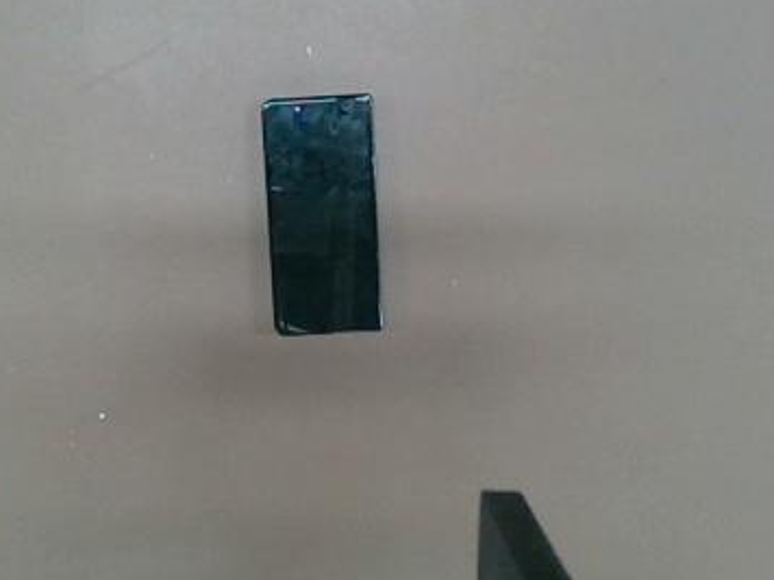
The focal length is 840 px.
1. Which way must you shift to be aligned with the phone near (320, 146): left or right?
Right
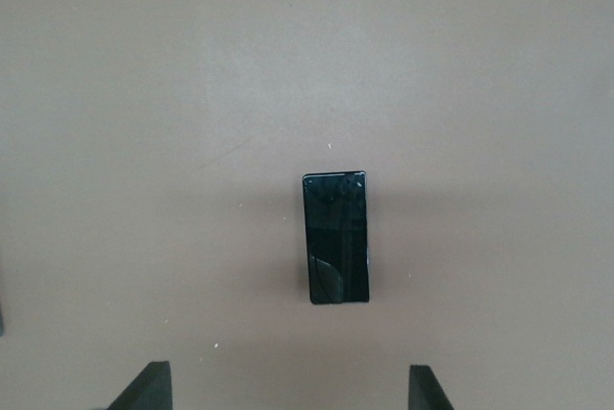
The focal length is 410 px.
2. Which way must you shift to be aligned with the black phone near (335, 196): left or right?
Right
